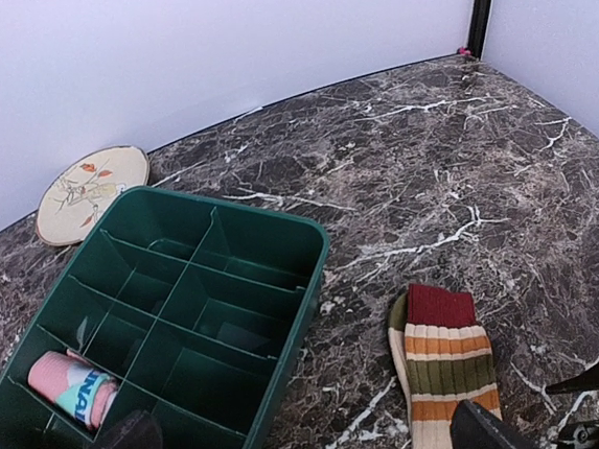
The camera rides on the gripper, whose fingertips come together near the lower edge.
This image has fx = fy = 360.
Q: What is the lateral distance, with direction, from the gripper tips to the striped sock @ [445, 370]? Reply in plain English.
A: The left-right offset of the striped sock @ [445, 370] with respect to the end effector is 0.127 m right.
Q: How far to the side of the end effector does the green compartment tray @ [187, 292] lie? Reply in plain English.
A: The arm's lateral step to align the jaws with the green compartment tray @ [187, 292] is 0.106 m left.
Q: How far forward is the striped sock @ [445, 370], measured from the fingertips along where the gripper points? Reply in plain English.
A: Moving straight along its axis, the tool tip reaches the level of the striped sock @ [445, 370] after 0.152 m.
Q: How far ahead of your fingertips is the green compartment tray @ [187, 292], counting only the way the gripper faces? Reply in plain English.
A: The along-axis distance from the fingertips to the green compartment tray @ [187, 292] works out to 0.209 m.
